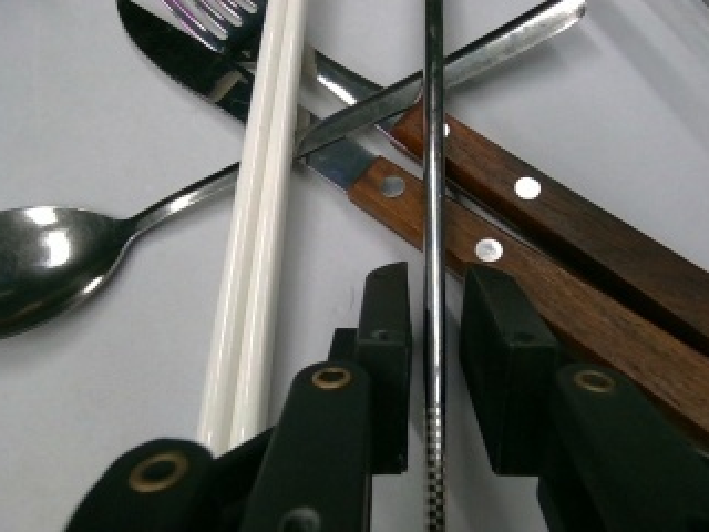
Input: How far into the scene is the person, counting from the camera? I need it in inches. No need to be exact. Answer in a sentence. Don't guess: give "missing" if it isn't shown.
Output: missing
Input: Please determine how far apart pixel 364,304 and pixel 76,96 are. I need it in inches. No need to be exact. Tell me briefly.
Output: Best guess: 5 inches.
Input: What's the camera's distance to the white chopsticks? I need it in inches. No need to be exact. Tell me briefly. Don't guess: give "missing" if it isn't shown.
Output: 4 inches from the camera.
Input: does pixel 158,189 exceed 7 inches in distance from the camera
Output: nope
